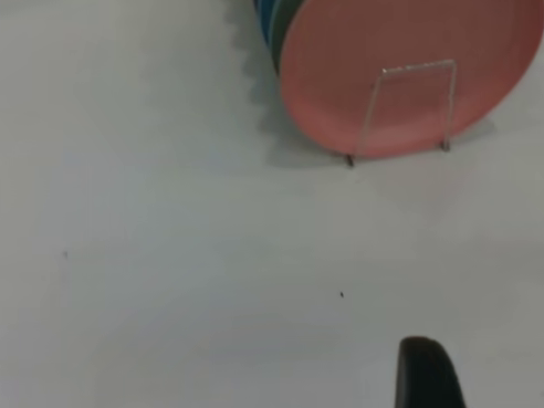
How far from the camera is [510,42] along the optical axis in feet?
1.76

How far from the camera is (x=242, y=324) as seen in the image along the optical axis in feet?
1.63

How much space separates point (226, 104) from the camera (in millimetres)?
622

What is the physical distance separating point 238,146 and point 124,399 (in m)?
0.23

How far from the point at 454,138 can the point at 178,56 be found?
27.1cm

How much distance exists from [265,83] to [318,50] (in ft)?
0.47

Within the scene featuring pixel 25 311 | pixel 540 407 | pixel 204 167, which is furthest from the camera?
pixel 204 167

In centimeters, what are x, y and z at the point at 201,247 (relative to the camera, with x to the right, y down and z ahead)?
(-5.6, 3.4, 53.7)

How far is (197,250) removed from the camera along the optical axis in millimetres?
535

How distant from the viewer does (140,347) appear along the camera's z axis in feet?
1.61

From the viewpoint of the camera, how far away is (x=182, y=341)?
492 millimetres

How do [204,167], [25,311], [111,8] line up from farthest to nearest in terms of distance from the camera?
[111,8] → [204,167] → [25,311]

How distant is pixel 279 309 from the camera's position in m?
0.50

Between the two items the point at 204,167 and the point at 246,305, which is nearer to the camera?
the point at 246,305

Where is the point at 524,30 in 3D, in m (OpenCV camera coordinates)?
(0.194, -0.133, 0.526)

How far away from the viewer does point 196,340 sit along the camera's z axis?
49.2 centimetres

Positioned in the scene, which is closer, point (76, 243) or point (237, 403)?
point (237, 403)

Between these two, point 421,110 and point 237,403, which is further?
point 421,110

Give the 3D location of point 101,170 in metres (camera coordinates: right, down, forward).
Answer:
(-0.145, -0.028, 0.584)

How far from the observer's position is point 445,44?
1.724 ft

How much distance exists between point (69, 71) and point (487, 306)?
1.418 feet

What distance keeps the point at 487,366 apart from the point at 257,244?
19.4 centimetres

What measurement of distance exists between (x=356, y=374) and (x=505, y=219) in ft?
0.59
